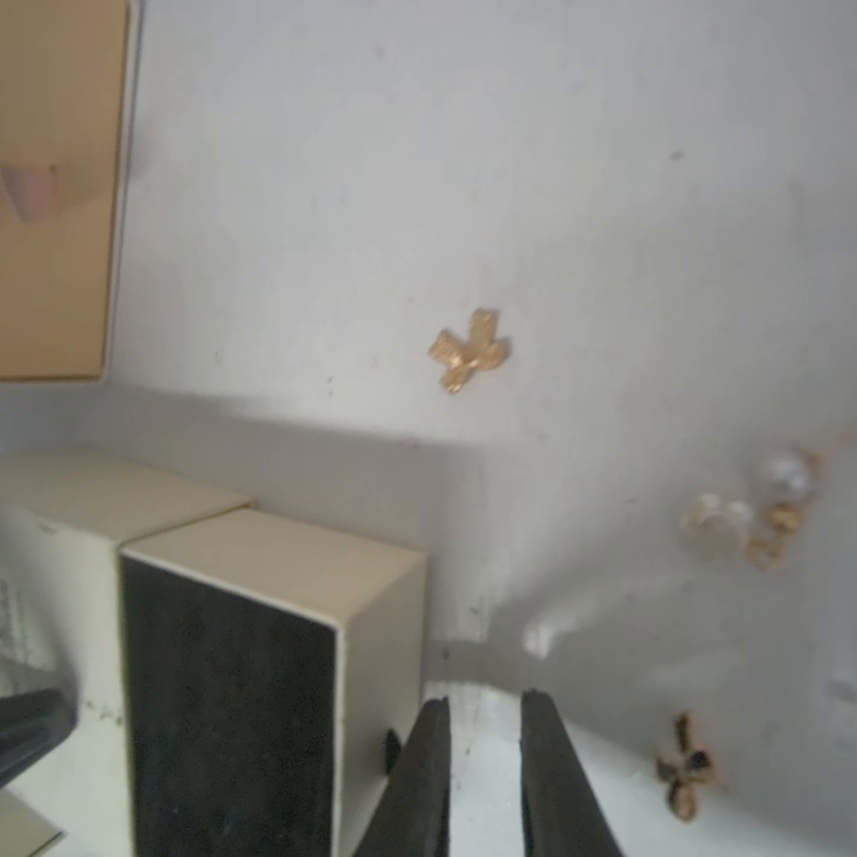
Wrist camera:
<question>is the earrings at 773,504 down or up from the textured gold bow stud at 470,360 in the frame</question>
<answer>down</answer>
<question>is the textured gold bow stud at 470,360 left or right of the earrings at 773,504 in this picture?</question>
<answer>left</answer>
